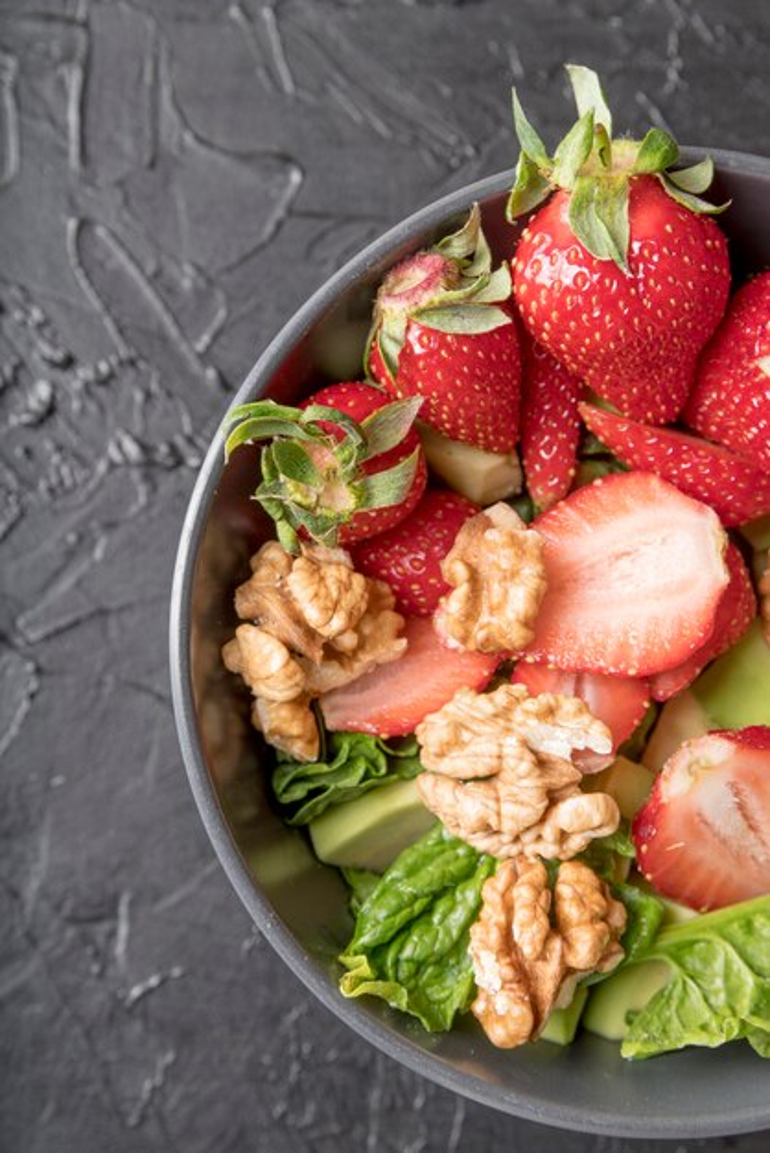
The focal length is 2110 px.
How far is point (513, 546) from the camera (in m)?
0.324
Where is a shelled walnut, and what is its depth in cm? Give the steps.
Pixel: (306, 636)
Opposite edges: (269, 743), (338, 549)
Span in pixels = √((338 − 269)² + (743 − 549)²) = 206 px
Actual span ≈ 3.1 cm
Depth = focal length × actual span ÷ span in pixels = 2110 × 3.1 ÷ 206 = 31.8 cm
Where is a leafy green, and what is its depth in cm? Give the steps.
Pixel: (420, 931)
Opposite edges: (396, 1008), (448, 833)
Span in pixels = √((448 − 396)² + (1008 − 833)²) = 183 px
Actual span ≈ 2.9 cm
Depth = focal length × actual span ÷ span in pixels = 2110 × 2.9 ÷ 183 = 33.4 cm
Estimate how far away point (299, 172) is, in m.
0.382
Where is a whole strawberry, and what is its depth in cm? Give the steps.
Pixel: (616, 258)
Opposite edges: (568, 70), (660, 420)
Span in pixels = √((660 − 568)² + (420 − 70)²) = 362 px
Actual span ≈ 5.2 cm
Depth = focal length × actual span ÷ span in pixels = 2110 × 5.2 ÷ 362 = 30.3 cm
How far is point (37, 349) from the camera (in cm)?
38.5
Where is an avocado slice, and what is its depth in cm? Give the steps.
Pixel: (371, 827)
Opposite edges: (315, 850), (424, 805)
Span in pixels = √((424 − 315)² + (850 − 805)²) = 118 px
Actual span ≈ 1.9 cm
Depth = focal length × actual span ÷ span in pixels = 2110 × 1.9 ÷ 118 = 34.0 cm
